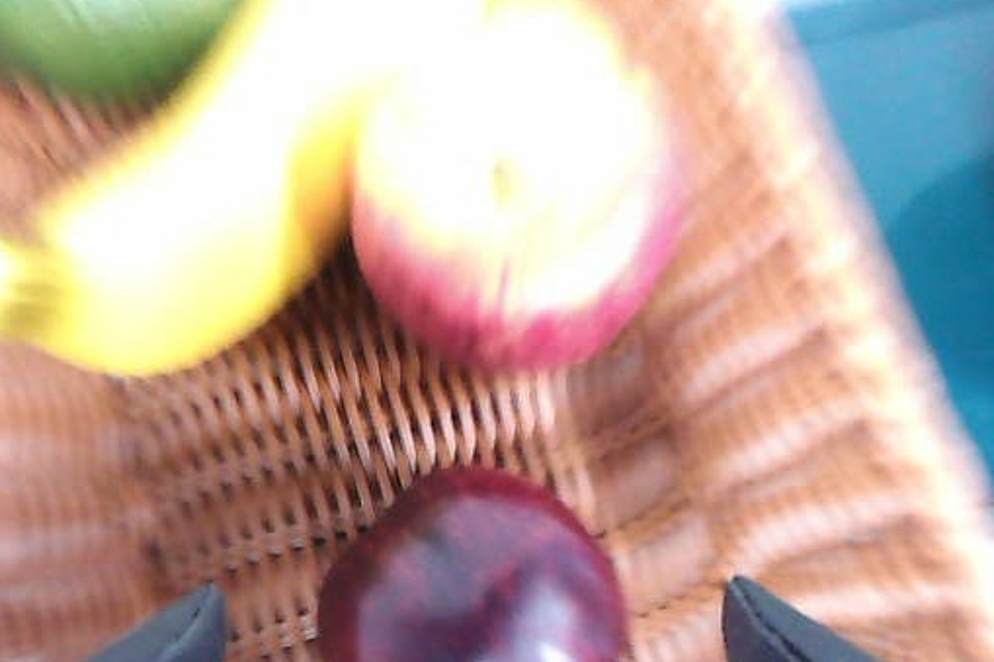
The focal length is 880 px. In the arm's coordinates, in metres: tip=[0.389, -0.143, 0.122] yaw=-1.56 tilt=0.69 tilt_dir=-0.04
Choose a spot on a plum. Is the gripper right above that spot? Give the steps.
Plum: at (473, 623)
Spot straight below the gripper: (476, 625)
Error right in the picture ~ 0.000 m
Error up in the picture ~ 0.000 m
Picture right, in the arm's axes = (cos(yaw), sin(yaw)) = (cos(-1.56), sin(-1.56)) = (0.011, -1.000)
Picture up, in the arm's axes = (-sin(yaw), cos(yaw)) = (1.000, 0.011)
Move = error right * picture right + error up * picture up = 0.000 * (0.011, -1.000) + 0.000 * (1.000, 0.011) = (0.000, 0.000) m
Goal = tip + move = (0.389, -0.143) + (0.000, 0.000) = (0.389, -0.143) m
Length of the move = sqrt(0.000**2 + 0.000**2) = 0.000 m
Lined up (within 0.02 m)? 0.000 < 0.02, so yes
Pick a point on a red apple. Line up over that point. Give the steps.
Red apple: at (512, 180)
Spot straight below the gripper: (476, 625)
Error right in the picture ~ 0.008 m
Error up in the picture ~ 0.082 m
Picture right, in the arm's axes = (cos(yaw), sin(yaw)) = (cos(-1.56), sin(-1.56)) = (0.011, -1.000)
Picture up, in the arm's axes = (-sin(yaw), cos(yaw)) = (1.000, 0.011)
Move = error right * picture right + error up * picture up = 0.008 * (0.011, -1.000) + 0.082 * (1.000, 0.011) = (0.082, -0.007) m
Goal = tip + move = (0.389, -0.143) + (0.082, -0.007) = (0.471, -0.150) m
Length of the move = sqrt(0.082**2 + (-0.007)**2) = 0.082 m
Lined up to begin with (within 0.02 m)? 0.082 >= 0.02, so no
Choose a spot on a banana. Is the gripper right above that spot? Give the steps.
Banana: at (172, 217)
Spot straight below the gripper: (476, 625)
Error right in the picture ~ -0.058 m
Error up in the picture ~ 0.078 m
Picture right, in the arm's axes = (cos(yaw), sin(yaw)) = (cos(-1.56), sin(-1.56)) = (0.011, -1.000)
Picture up, in the arm's axes = (-sin(yaw), cos(yaw)) = (1.000, 0.011)
Move = error right * picture right + error up * picture up = -0.058 * (0.011, -1.000) + 0.078 * (1.000, 0.011) = (0.077, 0.059) m
Goal = tip + move = (0.389, -0.143) + (0.077, 0.059) = (0.466, -0.084) m
Length of the move = sqrt(0.077**2 + 0.059**2) = 0.097 m
Lined up (within 0.02 m)? 0.097 >= 0.02, so no
